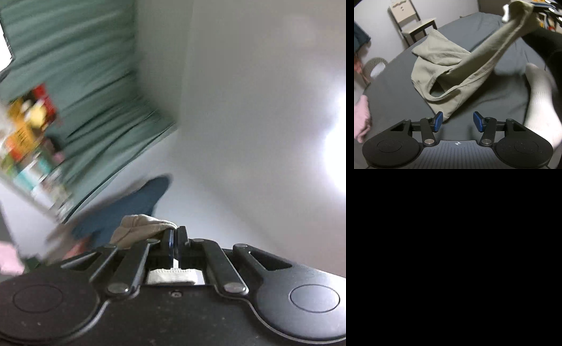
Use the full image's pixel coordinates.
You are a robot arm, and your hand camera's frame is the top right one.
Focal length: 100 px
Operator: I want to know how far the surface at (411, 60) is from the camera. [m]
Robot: 0.375
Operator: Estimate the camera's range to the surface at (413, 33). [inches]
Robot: 35.8
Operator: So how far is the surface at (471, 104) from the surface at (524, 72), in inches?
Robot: 7.8
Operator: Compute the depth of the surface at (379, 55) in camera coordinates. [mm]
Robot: 1056
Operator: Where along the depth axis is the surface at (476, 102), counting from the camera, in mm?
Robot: 226
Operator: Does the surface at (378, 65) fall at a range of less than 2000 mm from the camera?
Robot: Yep
